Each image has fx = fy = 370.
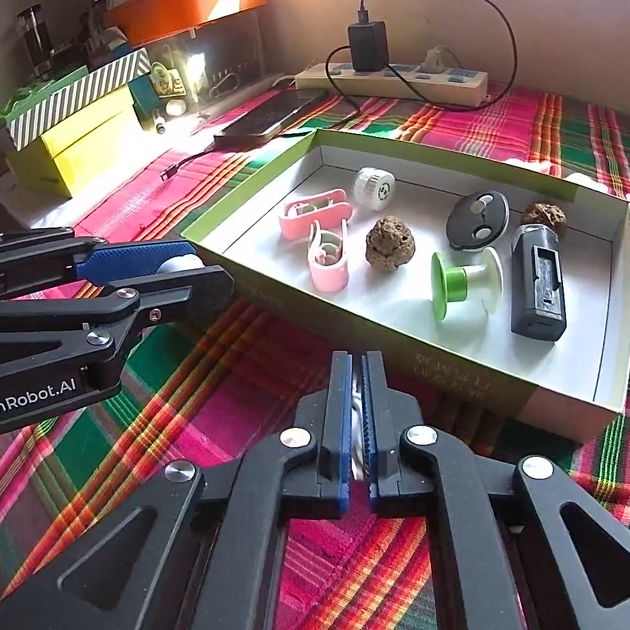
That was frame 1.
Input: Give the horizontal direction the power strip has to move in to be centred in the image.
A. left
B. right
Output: A
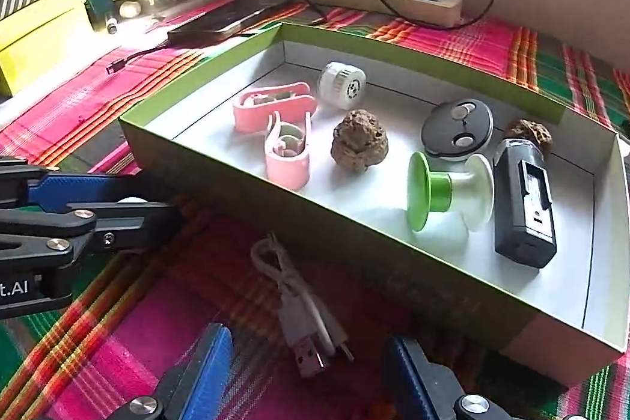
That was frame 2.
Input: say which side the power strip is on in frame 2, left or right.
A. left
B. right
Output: B
